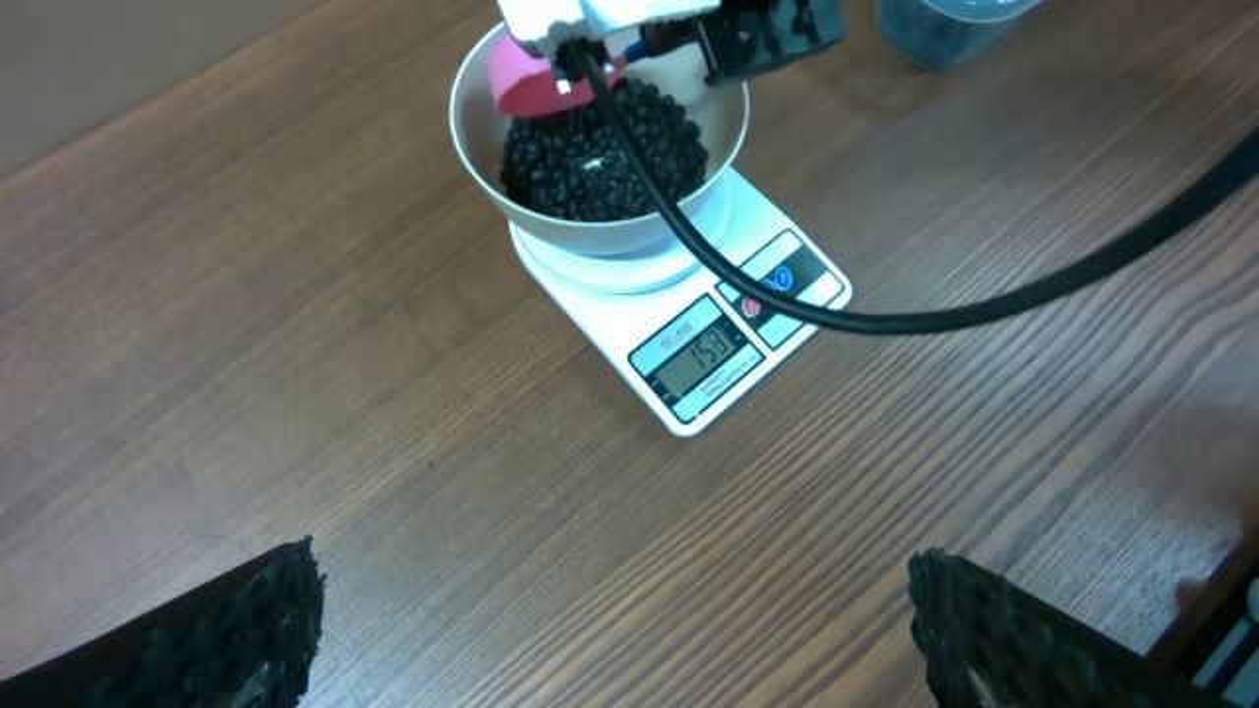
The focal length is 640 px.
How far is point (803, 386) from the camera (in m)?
0.40
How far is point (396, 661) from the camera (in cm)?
34.9
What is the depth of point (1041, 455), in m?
0.39
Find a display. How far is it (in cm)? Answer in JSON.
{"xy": [711, 351], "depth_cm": 39.2}
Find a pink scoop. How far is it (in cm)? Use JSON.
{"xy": [522, 77], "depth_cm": 33.4}
